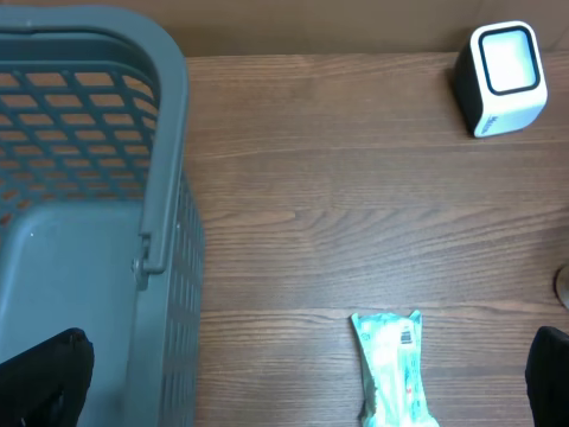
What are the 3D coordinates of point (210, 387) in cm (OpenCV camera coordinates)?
(-8.2, 19.3, 43.0)

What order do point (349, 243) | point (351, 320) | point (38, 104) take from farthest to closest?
1. point (349, 243)
2. point (351, 320)
3. point (38, 104)

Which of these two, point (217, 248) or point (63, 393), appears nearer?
point (63, 393)

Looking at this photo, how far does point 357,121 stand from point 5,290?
490 millimetres

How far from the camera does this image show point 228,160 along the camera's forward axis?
0.524 meters

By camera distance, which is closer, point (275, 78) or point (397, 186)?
point (397, 186)

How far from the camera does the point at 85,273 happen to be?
47.0cm

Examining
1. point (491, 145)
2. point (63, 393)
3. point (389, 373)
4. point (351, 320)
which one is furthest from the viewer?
point (491, 145)

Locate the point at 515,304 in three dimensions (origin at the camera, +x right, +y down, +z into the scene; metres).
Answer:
(0.276, 0.108, 0.449)

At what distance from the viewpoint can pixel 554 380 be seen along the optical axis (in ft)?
0.270

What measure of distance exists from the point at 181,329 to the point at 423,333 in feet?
0.910

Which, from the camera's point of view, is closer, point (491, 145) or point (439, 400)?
point (439, 400)

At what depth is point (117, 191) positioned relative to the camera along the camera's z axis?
46.7 centimetres

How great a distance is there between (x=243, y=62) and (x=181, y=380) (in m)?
0.447

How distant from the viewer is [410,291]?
0.458 metres

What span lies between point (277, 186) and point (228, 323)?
0.182m

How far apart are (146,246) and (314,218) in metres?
0.316

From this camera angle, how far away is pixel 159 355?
0.184 meters

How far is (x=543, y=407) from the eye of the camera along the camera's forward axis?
8.7cm

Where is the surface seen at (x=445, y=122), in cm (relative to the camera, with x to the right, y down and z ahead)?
(22.7, -12.8, 53.5)

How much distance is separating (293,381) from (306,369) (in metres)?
0.019

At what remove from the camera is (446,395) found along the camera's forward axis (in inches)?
16.47

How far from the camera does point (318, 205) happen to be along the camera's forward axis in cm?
49.8
